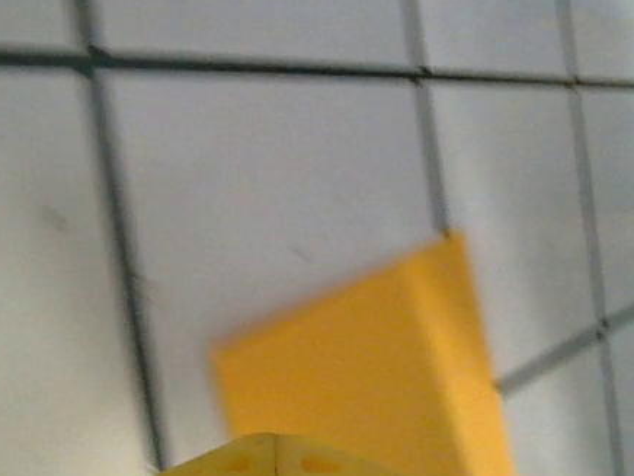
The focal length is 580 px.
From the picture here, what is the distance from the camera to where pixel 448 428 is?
0.170 m

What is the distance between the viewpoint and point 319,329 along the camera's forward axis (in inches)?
5.43

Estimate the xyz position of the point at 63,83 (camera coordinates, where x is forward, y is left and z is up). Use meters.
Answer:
(0.100, 0.046, 0.028)

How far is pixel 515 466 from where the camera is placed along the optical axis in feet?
0.638

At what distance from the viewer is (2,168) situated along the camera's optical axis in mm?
92

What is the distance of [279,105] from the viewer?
0.134m

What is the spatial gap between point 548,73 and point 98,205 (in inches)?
7.34

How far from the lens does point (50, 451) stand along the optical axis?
0.094 m

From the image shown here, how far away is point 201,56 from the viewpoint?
120 mm

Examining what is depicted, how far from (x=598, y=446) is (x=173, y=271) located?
0.203 meters

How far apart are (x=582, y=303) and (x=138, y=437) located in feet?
0.620

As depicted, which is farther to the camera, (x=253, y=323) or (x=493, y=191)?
(x=493, y=191)

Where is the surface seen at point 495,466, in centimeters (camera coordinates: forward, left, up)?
(18.6, -5.6, -7.3)

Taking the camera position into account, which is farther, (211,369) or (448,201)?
(448,201)

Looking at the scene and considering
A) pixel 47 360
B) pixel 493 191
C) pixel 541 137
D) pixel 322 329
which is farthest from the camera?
pixel 541 137

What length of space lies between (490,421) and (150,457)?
11.9 cm

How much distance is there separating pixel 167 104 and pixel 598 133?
0.667ft

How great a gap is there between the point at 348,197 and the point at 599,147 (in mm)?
155

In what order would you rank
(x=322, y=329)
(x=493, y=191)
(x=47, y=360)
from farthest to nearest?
1. (x=493, y=191)
2. (x=322, y=329)
3. (x=47, y=360)

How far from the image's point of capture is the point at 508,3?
210 mm

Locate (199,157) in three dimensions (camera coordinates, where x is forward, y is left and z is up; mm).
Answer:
(119, 24, 17)

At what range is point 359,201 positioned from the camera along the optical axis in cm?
15.1
